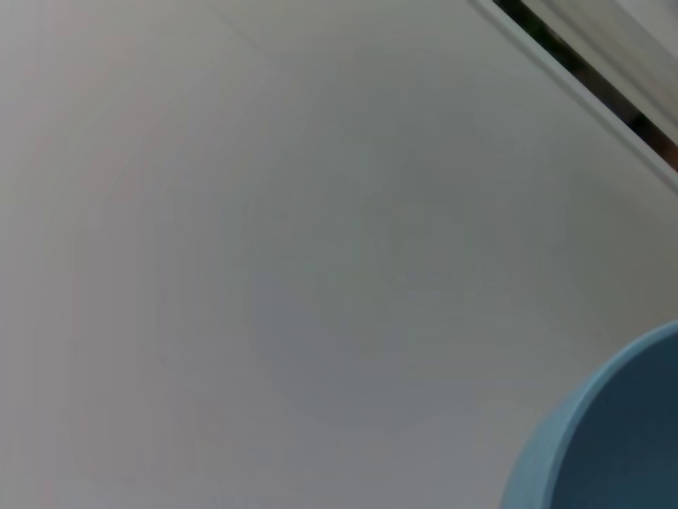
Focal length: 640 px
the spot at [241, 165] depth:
22.2 inches.
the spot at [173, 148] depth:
20.8 inches.
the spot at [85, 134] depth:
19.2 inches.
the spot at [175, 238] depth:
19.1 inches.
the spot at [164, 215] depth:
19.3 inches.
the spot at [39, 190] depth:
17.4 inches.
